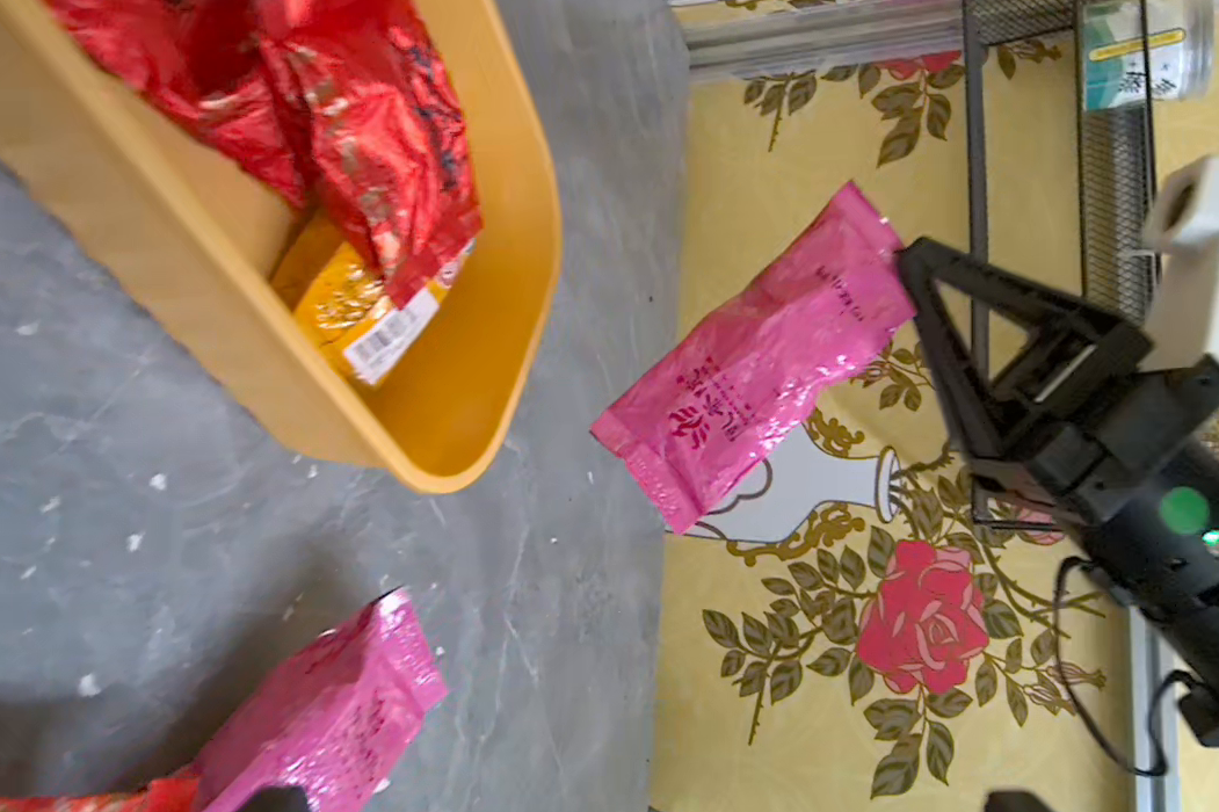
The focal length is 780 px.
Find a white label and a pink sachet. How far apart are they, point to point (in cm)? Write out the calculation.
White label: at (374, 353), depth ≈ 29.8 cm
Pink sachet: at (698, 421), depth ≈ 30.1 cm
Gap across the image ≈ 12.7 cm
Depth gap = 30.1 − 29.8 = 0.3 cm
Total distance = √(gap across the image² + depth gap²) = √(12.7² + 0.3²) = 12.7 cm
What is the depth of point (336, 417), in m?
0.234
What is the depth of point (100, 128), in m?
0.158
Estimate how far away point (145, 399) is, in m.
0.235
